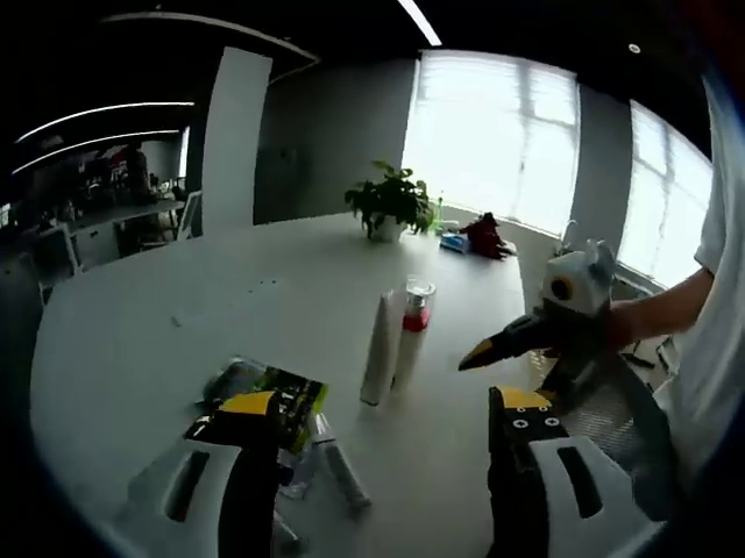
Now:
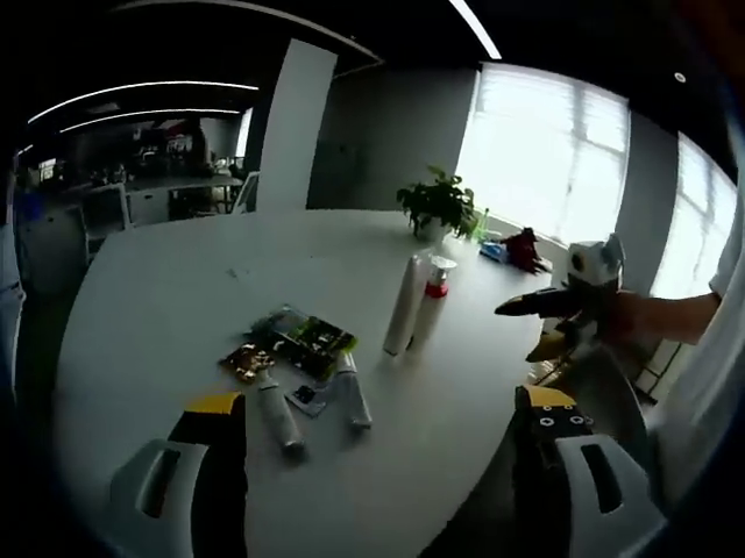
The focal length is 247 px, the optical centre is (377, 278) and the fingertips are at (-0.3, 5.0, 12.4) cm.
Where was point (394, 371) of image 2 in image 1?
[378, 418]
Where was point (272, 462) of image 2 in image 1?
out of view
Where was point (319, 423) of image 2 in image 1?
[308, 507]
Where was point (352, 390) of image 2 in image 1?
[336, 464]
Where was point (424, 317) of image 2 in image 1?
[404, 355]
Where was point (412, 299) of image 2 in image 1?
[389, 339]
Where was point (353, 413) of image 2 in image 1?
[344, 491]
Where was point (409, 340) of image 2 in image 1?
[390, 382]
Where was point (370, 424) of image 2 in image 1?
[368, 502]
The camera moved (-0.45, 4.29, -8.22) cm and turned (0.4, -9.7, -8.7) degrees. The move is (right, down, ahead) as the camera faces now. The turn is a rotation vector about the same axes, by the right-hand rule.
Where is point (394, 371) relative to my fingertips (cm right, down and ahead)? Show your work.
Match in image 1: (378, 418)
Lens distortion: too large to triangulate
Depth ≈ 35.8 cm
Right of the camera ≈ 2.5 cm
Down from the camera ≈ 14.2 cm
Offset = (right, down, depth) - fingertips = (2.5, 14.2, 35.8) - (-0.3, 5.0, 12.4) = (2.8, 9.2, 23.4) cm
If I closed now, would that point be between the fingertips? no
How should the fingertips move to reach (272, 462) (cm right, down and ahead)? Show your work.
Match in image 1: out of view, so can't triangulate
Depth ≈ 18.7 cm
Right of the camera ≈ -10.9 cm
Down from the camera ≈ 19.1 cm
Offset = (right, down, depth) - fingertips = (-10.9, 19.1, 18.7) - (-0.3, 5.0, 12.4) = (-10.6, 14.1, 6.3) cm
If I closed now, would that point be between the fingertips? no
